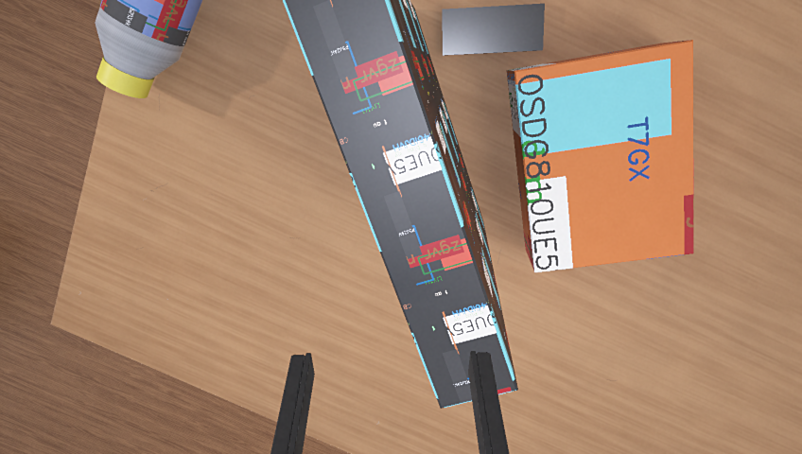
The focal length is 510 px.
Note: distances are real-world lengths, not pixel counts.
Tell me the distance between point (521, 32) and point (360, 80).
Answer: 20.1cm.
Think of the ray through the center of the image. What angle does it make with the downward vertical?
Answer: 19 deg.
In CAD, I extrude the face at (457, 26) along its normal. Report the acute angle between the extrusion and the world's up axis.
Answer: 0 deg.
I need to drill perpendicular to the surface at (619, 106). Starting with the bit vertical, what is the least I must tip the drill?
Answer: 0 deg.
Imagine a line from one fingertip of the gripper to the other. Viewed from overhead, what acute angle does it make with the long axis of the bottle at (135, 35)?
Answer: 60 deg.
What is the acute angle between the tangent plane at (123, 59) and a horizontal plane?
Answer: 33 deg.
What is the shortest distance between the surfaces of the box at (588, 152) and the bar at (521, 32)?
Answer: 0.8cm.
